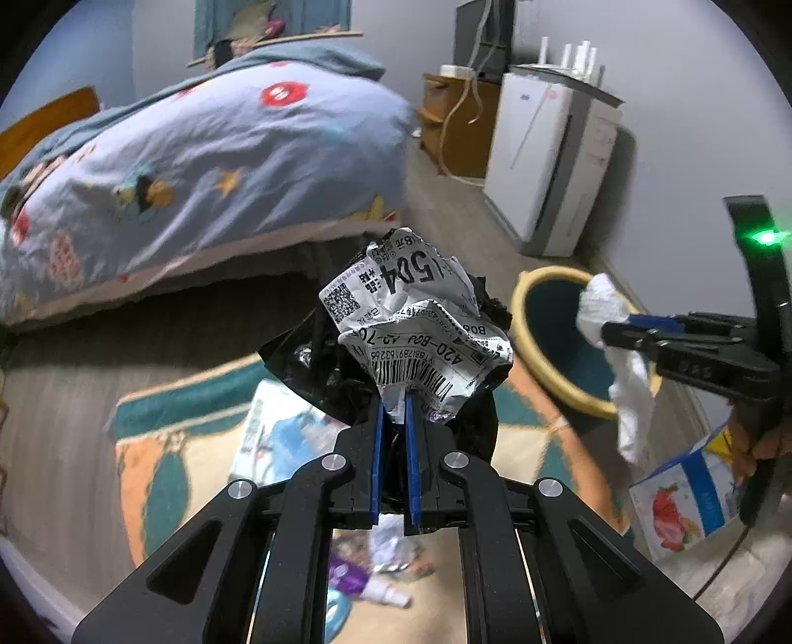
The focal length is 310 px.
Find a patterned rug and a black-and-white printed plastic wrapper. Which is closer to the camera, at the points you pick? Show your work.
Patterned rug: pixel (177, 434), depth: about 26.3 cm
Black-and-white printed plastic wrapper: pixel (402, 309), depth: about 11.2 cm
Comparison: 11.2 < 26.3
Closer: black-and-white printed plastic wrapper
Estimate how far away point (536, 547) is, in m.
0.054
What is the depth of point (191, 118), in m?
0.336
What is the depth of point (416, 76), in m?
2.087
